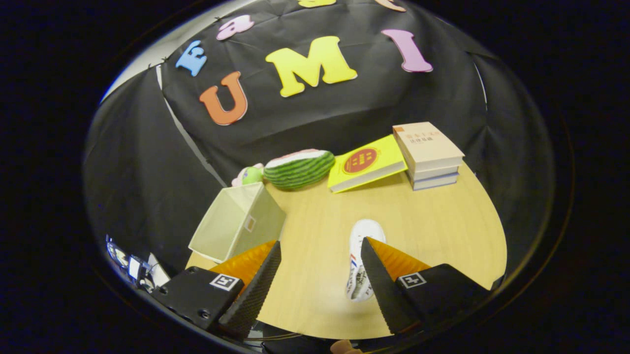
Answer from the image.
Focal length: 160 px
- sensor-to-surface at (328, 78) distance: 0.548 metres.
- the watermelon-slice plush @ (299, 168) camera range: 0.536 metres.
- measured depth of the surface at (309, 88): 0.588 metres.
